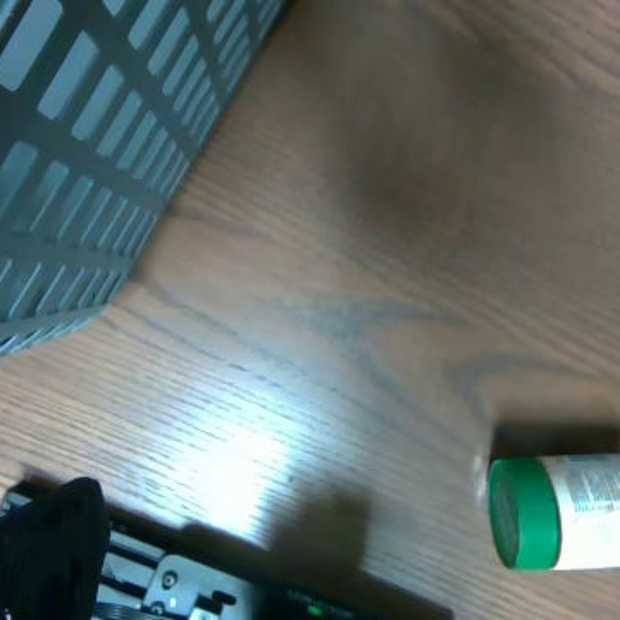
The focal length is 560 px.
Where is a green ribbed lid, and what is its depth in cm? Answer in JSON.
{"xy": [522, 491], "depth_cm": 32.2}
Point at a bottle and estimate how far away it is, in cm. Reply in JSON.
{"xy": [564, 498], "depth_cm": 31.5}
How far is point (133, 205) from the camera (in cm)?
27.1
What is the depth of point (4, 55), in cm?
13.4
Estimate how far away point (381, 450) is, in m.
0.378
